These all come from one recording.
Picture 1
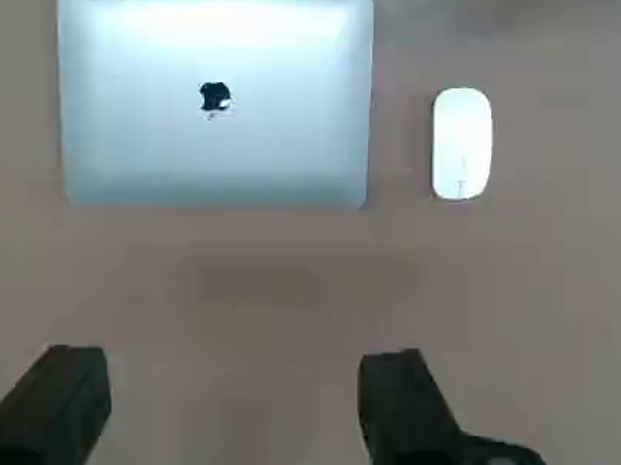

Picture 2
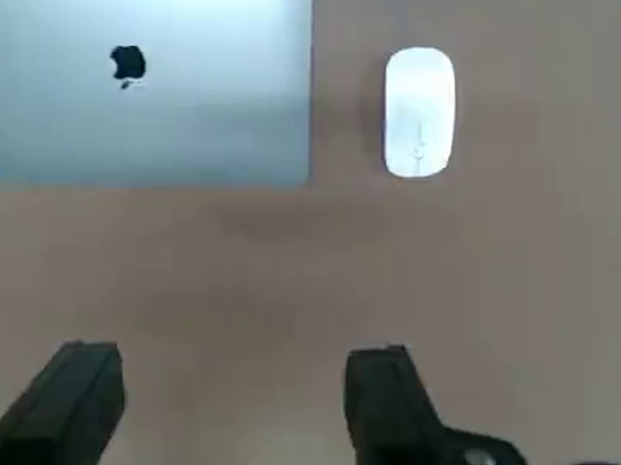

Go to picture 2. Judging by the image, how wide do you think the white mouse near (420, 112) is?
6.2 centimetres.
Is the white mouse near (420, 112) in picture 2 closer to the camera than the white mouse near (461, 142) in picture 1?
Yes.
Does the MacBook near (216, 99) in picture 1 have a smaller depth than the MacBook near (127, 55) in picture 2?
No.
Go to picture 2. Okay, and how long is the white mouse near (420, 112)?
11.2 centimetres.
